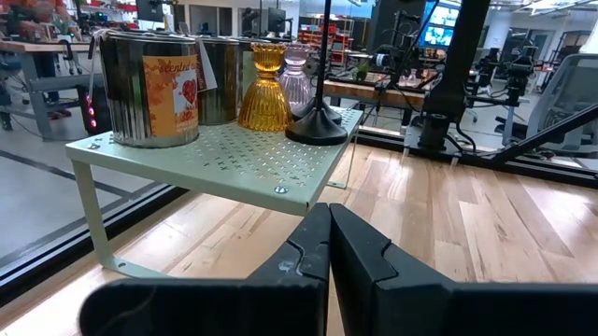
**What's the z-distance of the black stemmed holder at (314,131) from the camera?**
30.8 cm

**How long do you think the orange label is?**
6.5 cm

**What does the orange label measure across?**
4.3 cm

